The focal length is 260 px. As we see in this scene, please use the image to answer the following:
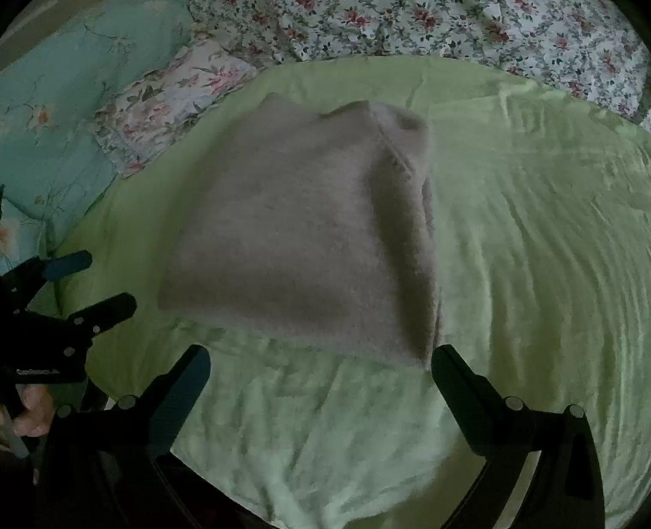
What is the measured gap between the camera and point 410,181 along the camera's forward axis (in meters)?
0.164

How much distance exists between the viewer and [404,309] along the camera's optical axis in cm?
14.9

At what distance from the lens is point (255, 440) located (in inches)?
5.65

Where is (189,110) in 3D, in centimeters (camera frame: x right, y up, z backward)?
(-30.3, 35.1, -46.1)

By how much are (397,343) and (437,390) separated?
42mm

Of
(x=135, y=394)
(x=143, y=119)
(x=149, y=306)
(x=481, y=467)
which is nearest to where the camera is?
(x=481, y=467)

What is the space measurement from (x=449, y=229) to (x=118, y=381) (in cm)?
35.7

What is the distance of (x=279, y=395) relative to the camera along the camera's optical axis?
0.159 metres

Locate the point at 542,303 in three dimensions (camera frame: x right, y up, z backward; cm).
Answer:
(16.1, -2.8, -14.5)

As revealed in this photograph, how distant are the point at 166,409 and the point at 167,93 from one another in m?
0.639

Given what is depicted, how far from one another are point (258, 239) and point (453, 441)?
185mm

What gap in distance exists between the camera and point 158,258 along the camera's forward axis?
270 millimetres

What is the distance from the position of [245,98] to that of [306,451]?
581 millimetres

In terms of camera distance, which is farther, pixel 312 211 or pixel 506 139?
pixel 506 139

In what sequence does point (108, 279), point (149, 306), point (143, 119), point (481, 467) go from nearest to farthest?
point (481, 467), point (149, 306), point (108, 279), point (143, 119)

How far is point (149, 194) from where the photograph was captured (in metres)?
0.378

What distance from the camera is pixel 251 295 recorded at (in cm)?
16.9

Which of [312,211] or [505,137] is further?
[505,137]

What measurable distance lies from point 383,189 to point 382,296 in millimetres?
72

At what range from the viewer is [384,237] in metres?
0.167

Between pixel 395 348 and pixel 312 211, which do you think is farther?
pixel 312 211

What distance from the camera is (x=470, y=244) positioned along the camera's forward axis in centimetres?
19.0

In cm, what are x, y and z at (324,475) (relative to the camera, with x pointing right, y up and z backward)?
(0.0, -12.9, -12.4)
